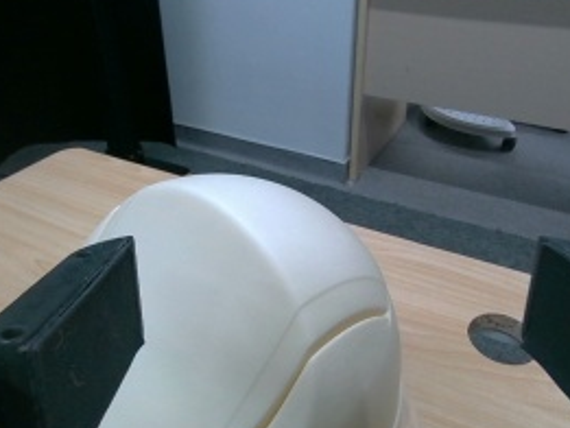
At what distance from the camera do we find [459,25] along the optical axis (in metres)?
1.241

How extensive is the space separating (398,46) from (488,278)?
3.638 feet

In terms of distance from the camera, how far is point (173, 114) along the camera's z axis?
1919 mm

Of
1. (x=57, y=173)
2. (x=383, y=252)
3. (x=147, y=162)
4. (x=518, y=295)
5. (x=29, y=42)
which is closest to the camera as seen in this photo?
(x=518, y=295)

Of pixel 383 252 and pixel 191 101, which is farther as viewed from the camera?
pixel 191 101

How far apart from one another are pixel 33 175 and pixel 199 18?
1.232 meters

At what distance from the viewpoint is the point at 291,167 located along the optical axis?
5.742 ft

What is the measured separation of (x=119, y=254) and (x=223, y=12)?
1643 mm

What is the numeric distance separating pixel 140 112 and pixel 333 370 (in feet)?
5.787

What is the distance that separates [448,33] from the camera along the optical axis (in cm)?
126.7

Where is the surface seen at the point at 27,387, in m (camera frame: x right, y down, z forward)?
(-0.033, 0.022, 0.061)

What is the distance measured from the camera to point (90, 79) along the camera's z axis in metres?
1.611

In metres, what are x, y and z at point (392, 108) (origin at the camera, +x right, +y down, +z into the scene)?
(0.415, -0.409, 1.841)

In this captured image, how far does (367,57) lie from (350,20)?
0.117m

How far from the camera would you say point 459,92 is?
1.337m

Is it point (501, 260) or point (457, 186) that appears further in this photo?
point (457, 186)

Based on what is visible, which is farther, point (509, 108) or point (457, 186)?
point (457, 186)

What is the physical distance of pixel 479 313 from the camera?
1.199ft

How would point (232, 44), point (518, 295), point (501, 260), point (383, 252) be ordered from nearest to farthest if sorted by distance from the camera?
point (518, 295) → point (383, 252) → point (501, 260) → point (232, 44)

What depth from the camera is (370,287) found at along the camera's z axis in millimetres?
141

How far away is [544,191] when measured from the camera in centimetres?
156.2

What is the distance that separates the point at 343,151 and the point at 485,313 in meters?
1.296

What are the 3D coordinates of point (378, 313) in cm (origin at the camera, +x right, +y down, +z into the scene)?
(2.9, 3.0, 14.2)
